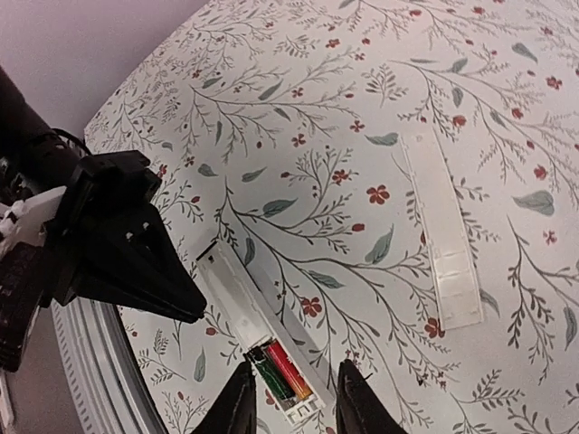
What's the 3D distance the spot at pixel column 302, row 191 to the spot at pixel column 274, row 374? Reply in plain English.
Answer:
About 144 millimetres, straight-line.
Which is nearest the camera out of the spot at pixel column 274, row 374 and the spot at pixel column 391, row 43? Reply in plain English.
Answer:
The spot at pixel column 274, row 374 is nearer.
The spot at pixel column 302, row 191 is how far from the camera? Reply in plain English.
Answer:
It's 254 millimetres away.
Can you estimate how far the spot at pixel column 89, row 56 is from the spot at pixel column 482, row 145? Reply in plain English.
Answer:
700 millimetres or so.
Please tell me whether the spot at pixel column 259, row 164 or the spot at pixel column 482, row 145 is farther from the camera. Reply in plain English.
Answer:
The spot at pixel column 259, row 164 is further away.
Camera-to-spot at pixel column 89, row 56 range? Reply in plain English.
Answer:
About 495 millimetres.
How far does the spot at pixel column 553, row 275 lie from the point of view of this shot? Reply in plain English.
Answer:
149 millimetres, roughly.
